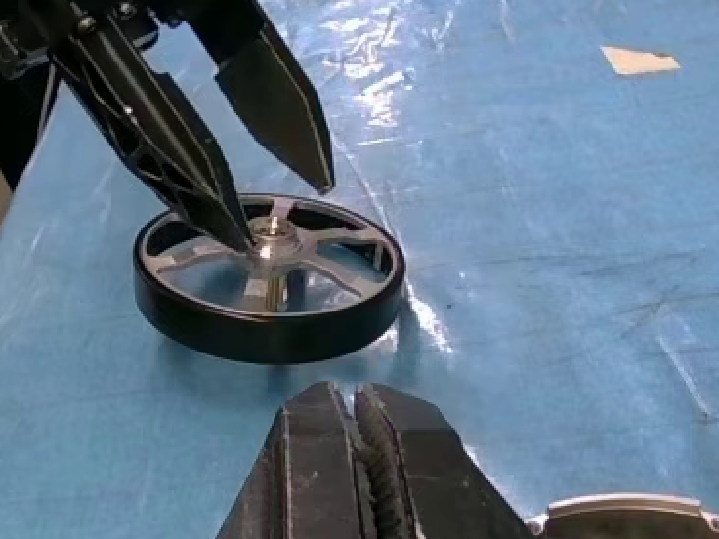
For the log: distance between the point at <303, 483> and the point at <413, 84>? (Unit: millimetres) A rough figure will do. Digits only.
307
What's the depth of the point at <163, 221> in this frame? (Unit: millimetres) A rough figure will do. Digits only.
249
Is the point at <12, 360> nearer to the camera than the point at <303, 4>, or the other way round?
point at <12, 360>
